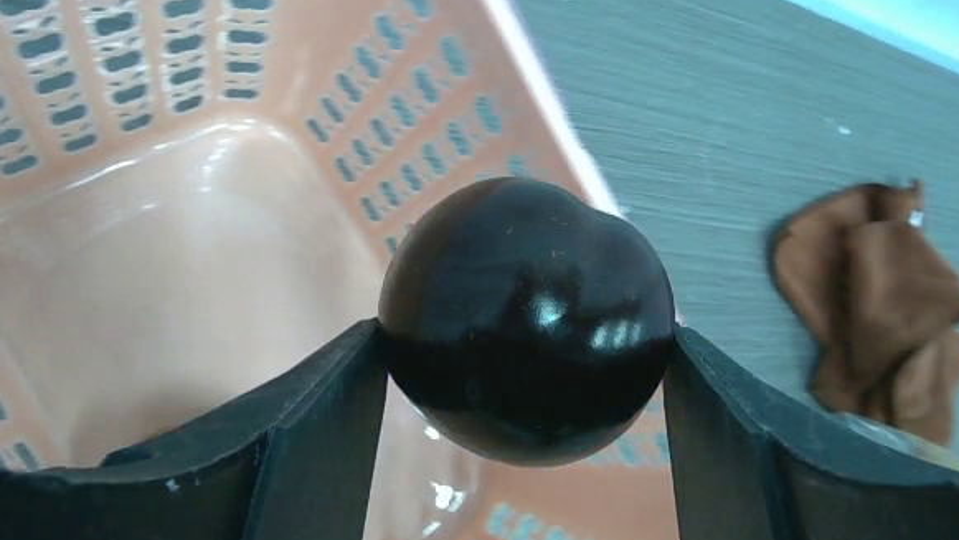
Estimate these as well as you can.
Width across the food, please.

0.057 m

